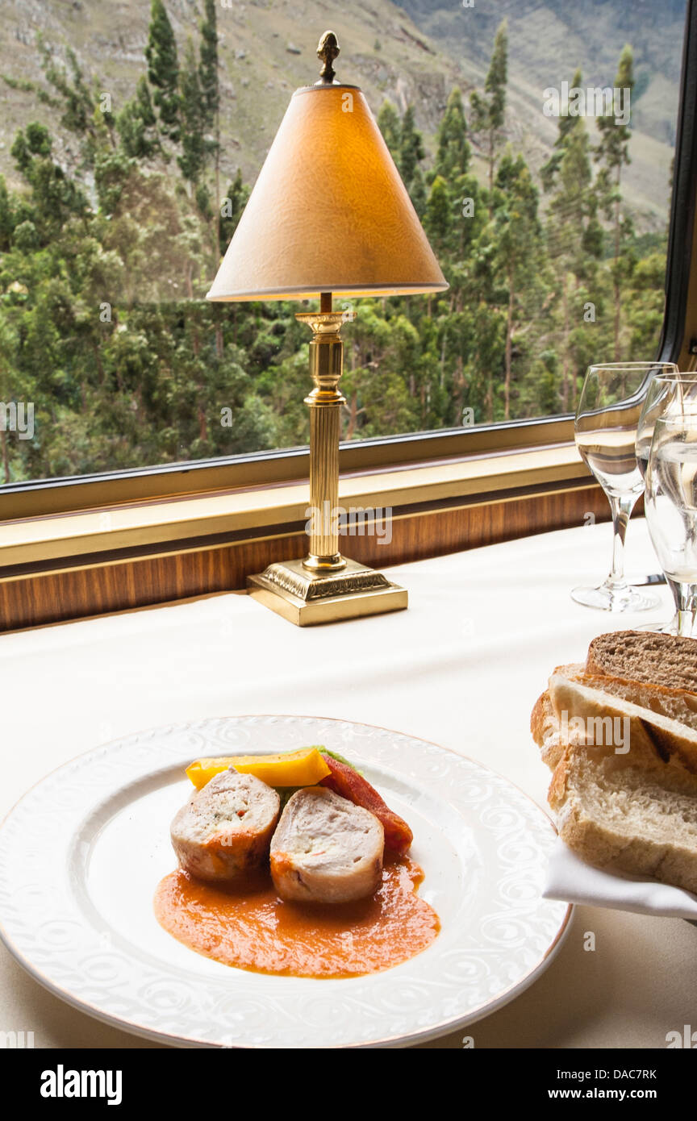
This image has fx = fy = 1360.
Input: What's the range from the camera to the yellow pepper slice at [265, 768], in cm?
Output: 68.7 cm
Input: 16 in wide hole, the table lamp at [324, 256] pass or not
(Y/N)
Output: Y
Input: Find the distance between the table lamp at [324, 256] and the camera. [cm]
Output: 92.7 cm
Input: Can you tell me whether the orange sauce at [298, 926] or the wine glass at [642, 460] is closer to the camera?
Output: the orange sauce
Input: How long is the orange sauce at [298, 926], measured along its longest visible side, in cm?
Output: 13.0 cm
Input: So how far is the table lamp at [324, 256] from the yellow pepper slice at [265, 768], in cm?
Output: 39.5 cm
